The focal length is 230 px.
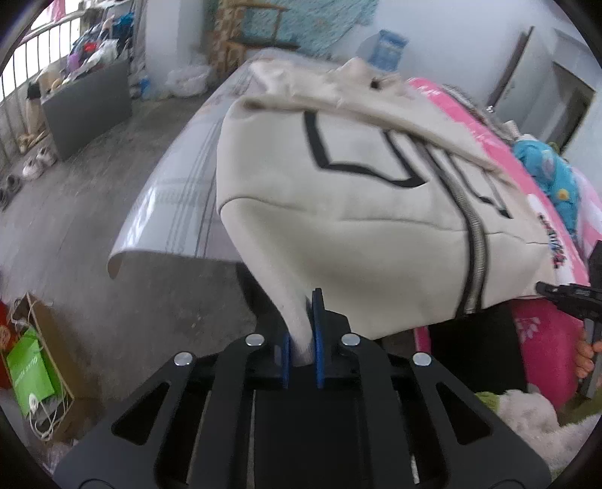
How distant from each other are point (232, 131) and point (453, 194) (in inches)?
9.15

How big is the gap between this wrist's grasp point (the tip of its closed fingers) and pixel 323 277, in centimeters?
1.9

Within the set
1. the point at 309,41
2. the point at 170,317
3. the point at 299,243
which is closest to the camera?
the point at 299,243

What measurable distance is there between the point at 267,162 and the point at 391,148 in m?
0.162

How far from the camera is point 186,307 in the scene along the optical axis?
1.797 ft

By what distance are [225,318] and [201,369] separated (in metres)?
0.541

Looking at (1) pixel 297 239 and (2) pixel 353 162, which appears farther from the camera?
(2) pixel 353 162

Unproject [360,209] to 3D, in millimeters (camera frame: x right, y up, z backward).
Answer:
(42, 22, -162)

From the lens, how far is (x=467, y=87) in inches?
62.63

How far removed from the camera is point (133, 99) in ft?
3.672

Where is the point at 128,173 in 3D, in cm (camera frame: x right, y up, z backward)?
(-74.4, 28.1, -75.4)

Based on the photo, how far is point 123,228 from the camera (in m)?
0.133

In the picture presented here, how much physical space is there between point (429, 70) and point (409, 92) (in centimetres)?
175.2

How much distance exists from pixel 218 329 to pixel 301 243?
0.508 metres

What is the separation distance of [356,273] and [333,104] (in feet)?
0.758

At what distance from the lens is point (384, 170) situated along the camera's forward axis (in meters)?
0.205

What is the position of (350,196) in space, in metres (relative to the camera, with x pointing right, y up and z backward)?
(0.036, 0.032, -0.167)

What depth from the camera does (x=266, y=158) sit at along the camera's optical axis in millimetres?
169

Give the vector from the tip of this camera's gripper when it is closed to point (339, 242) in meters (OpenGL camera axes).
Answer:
(0.023, 0.033, -0.014)

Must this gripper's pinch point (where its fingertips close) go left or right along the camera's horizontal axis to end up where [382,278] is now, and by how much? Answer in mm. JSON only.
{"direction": "right", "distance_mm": 56}

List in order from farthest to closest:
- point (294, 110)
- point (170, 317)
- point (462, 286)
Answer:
point (170, 317)
point (294, 110)
point (462, 286)

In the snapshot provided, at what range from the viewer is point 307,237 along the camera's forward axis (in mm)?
140

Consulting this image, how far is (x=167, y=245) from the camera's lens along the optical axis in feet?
0.415

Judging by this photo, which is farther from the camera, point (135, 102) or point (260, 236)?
point (135, 102)

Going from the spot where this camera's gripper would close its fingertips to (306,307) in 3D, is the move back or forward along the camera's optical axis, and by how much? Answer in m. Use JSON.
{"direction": "back", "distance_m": 0.027}

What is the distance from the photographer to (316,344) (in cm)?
8.2

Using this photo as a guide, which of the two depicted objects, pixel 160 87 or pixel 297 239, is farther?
pixel 160 87
